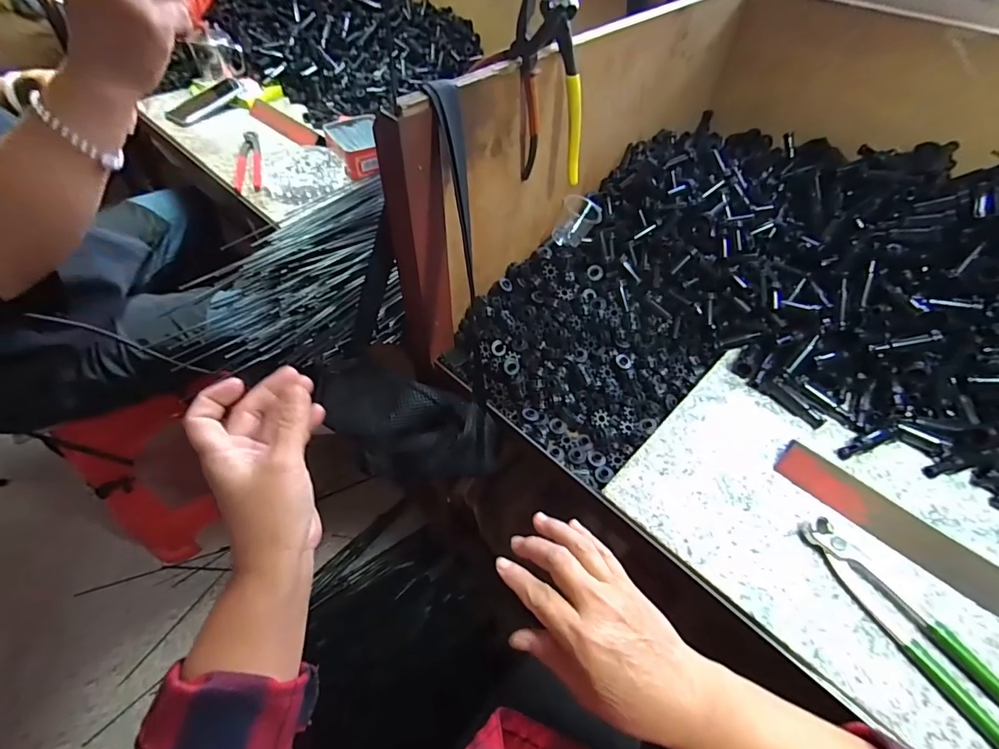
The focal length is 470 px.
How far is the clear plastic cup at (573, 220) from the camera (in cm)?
58.3
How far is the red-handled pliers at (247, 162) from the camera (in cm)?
82.6
